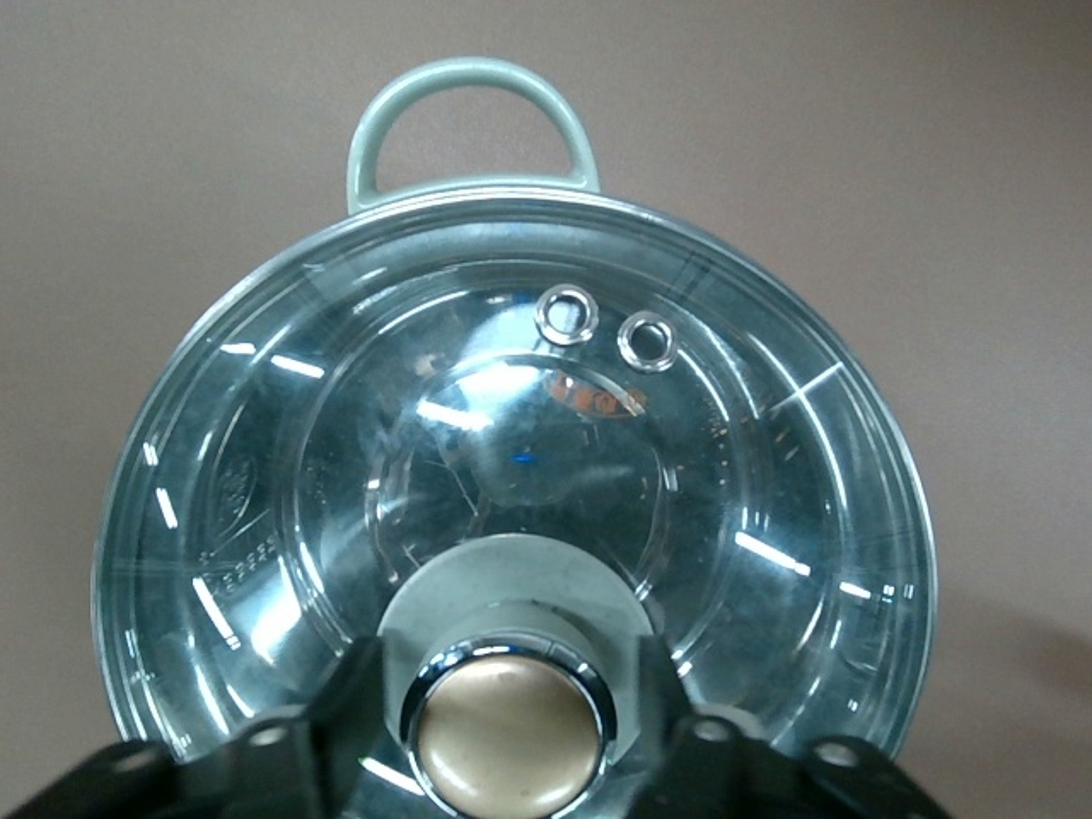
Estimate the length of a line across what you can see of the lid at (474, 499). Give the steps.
Real size: about 22.8 cm
Edge pixels: (108, 499), (922, 499)
Size in pixels = 922 - 108 = 814 px
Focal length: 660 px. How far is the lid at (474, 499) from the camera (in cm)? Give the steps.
Distance = focal length * real size / size in pixels = 660 * 22.8 / 814 = 18.5 cm
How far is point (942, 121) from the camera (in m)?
0.308
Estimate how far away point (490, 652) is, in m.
0.137
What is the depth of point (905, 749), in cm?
35.9
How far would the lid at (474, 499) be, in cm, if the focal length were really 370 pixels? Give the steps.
Distance = focal length * real size / size in pixels = 370 * 22.8 / 814 = 10.4 cm
